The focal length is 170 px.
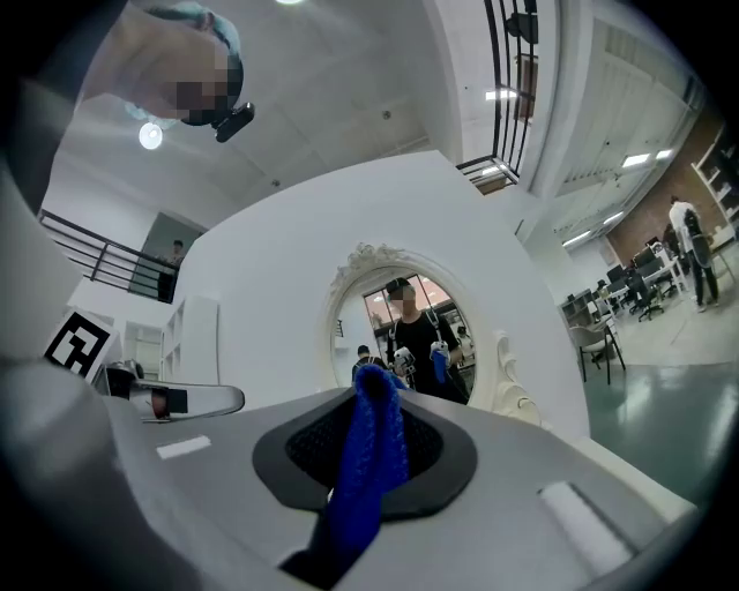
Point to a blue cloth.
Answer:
(370, 455)

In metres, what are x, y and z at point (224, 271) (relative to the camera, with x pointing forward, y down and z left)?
(1.165, -0.224, 1.154)

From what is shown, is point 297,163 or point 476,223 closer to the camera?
point 476,223

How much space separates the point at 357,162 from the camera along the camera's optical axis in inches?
151.97

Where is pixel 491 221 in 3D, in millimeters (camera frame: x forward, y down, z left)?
(501, -272, -426)

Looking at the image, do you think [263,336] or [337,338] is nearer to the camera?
[337,338]

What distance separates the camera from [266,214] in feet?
3.673

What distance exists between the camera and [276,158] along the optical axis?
3.174 metres

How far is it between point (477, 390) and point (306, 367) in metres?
0.568

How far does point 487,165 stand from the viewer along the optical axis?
223.7 cm

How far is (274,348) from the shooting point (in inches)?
28.11

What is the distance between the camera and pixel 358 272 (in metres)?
0.608

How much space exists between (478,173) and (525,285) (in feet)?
10.461

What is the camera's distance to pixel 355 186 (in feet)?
2.624

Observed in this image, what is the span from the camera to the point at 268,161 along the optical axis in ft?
10.299

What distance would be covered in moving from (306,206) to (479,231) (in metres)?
0.895

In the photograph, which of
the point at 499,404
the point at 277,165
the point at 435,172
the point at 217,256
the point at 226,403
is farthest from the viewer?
the point at 277,165

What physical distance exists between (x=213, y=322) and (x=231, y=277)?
13.77 inches
